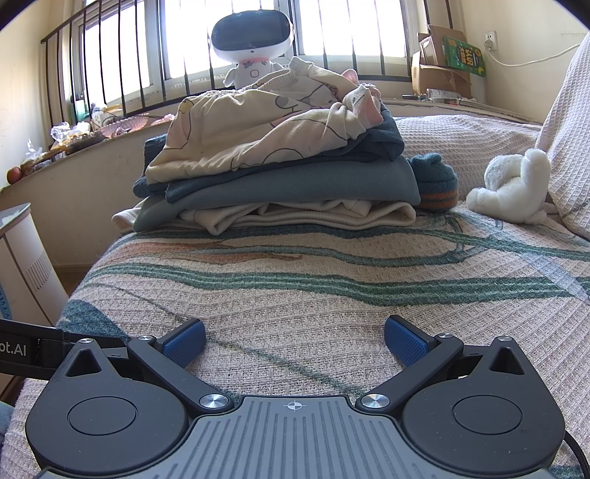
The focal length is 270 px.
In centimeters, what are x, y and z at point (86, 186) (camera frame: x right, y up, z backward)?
(-69.1, 22.5, -69.7)

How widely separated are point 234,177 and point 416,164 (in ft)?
0.56

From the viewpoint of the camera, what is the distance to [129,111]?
103.3cm

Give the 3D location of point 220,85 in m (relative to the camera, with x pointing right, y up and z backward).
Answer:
(-0.331, 0.742, -1.006)

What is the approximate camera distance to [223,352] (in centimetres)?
13.2

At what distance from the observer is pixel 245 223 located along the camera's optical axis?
0.26 m

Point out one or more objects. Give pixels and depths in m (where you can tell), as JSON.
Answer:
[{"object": "bedspread", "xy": [332, 287], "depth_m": 0.173}, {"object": "white plush toy", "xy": [513, 191], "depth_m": 0.223}, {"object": "pillow", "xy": [567, 129]}, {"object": "cream printed garment", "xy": [257, 133]}]

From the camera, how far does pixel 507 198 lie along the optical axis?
0.756 feet

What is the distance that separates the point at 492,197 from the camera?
24.8 cm

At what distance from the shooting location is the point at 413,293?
6.52 inches

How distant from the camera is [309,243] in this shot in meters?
0.22

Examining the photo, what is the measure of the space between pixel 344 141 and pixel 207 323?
0.551ft

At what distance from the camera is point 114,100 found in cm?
101.9

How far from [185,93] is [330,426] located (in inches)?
52.44

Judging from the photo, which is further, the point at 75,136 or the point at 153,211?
the point at 75,136

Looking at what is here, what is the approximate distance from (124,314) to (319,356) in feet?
0.41

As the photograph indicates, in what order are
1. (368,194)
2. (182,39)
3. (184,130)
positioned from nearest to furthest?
(368,194) → (184,130) → (182,39)

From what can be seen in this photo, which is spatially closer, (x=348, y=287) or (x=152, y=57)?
(x=348, y=287)
